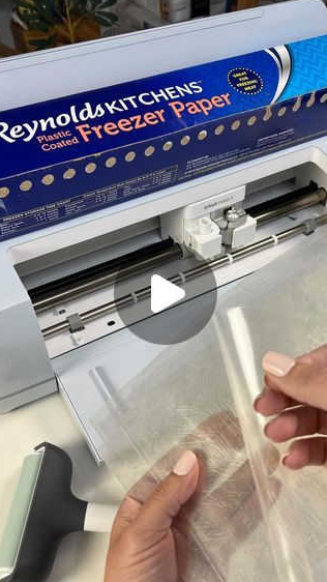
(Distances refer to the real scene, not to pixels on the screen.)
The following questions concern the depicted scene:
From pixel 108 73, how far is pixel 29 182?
227 millimetres

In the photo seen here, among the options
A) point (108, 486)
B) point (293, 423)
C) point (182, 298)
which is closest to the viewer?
point (293, 423)

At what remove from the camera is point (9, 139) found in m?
0.56

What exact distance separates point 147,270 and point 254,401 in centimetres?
27

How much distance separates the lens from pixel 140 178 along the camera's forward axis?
62 cm

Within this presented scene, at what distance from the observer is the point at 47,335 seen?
632 millimetres

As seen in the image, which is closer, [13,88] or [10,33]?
[13,88]

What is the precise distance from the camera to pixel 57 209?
59 centimetres

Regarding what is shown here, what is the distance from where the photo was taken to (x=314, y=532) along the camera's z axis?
491mm

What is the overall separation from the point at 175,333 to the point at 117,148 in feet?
0.81

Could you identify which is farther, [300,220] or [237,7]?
[237,7]

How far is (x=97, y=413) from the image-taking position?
22.9 inches

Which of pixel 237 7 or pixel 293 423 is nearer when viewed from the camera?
pixel 293 423

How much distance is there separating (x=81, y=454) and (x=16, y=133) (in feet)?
1.23

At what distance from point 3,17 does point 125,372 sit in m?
1.08

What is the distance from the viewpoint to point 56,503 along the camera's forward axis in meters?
0.52

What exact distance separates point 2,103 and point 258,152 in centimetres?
34

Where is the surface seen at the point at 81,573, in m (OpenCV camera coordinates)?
(-0.08, 0.29, 0.52)

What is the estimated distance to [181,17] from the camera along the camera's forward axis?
48.2 inches

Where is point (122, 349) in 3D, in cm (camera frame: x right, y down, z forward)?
(-5, 8, 66)

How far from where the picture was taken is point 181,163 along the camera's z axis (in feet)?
2.09

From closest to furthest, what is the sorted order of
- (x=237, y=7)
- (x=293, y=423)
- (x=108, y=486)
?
(x=293, y=423) → (x=108, y=486) → (x=237, y=7)

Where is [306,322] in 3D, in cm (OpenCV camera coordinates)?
(17, 4, 59)
